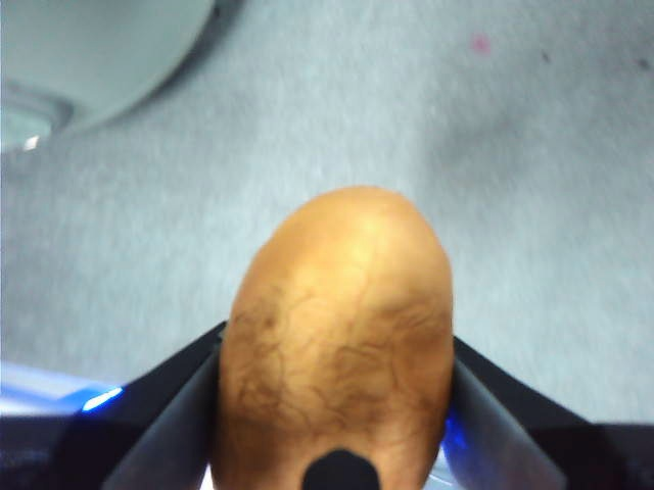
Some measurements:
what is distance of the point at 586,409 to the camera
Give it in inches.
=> 11.0 in.
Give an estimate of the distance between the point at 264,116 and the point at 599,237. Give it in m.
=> 0.215 m.
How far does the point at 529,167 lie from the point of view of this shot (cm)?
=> 27.3 cm.
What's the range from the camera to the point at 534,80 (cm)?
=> 27.0 cm.
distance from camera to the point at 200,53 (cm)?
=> 29.3 cm.
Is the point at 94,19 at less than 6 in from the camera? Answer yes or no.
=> No.
